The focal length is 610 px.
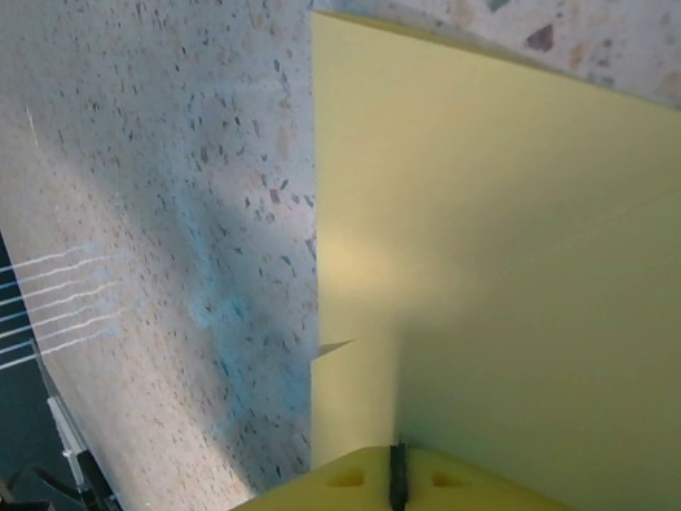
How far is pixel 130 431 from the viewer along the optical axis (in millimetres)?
323

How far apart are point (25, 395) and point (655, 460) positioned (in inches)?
29.98

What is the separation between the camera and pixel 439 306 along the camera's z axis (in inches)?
3.04

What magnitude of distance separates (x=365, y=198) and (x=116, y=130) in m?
0.119

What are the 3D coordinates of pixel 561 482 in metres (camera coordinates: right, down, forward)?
(0.026, 0.027, 0.068)

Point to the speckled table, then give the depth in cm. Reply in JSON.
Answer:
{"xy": [176, 113], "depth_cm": 13.5}

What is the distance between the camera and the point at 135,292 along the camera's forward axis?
0.716ft

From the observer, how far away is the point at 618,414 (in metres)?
0.058

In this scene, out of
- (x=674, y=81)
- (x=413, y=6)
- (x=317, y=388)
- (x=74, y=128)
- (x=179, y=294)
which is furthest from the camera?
(x=74, y=128)

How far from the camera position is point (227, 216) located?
128 millimetres

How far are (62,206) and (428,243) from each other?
0.251 metres

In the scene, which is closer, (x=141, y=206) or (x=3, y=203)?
(x=141, y=206)

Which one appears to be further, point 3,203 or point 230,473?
point 3,203

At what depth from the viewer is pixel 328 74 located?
8.2 centimetres

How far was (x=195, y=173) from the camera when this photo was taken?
0.136m

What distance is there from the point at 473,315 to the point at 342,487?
0.027m

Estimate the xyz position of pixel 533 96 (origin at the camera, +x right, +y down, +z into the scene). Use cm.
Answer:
(1.8, -1.5, 5.6)

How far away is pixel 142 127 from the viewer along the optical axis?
0.514 feet
